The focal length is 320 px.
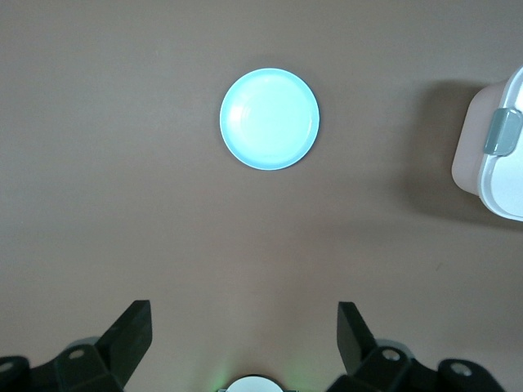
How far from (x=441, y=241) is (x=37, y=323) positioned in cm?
90.8

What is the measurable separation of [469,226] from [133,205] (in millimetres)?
681

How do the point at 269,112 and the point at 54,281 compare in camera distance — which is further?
the point at 54,281

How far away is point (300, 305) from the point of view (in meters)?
0.68

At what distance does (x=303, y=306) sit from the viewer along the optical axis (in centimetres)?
67.8

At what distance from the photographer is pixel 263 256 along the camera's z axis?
2.169 ft

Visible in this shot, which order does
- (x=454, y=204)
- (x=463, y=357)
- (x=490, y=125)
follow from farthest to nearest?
(x=463, y=357), (x=454, y=204), (x=490, y=125)

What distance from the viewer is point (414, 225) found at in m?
0.63

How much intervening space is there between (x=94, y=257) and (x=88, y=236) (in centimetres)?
4.9

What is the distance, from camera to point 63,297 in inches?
27.80

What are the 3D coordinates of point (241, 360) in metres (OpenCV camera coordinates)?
(-0.051, 0.364, 0.712)

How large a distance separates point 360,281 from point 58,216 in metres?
0.65

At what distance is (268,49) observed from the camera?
1.913 feet

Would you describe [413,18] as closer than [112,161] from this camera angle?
Yes

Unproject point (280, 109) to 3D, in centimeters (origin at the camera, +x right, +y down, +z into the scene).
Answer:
(3.1, -16.8, 59.5)

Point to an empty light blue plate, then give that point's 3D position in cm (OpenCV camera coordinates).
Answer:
(269,119), at (1.1, -15.1, 59.9)

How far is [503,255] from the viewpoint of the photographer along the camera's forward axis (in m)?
0.63

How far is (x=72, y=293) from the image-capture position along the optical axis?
2.305 feet
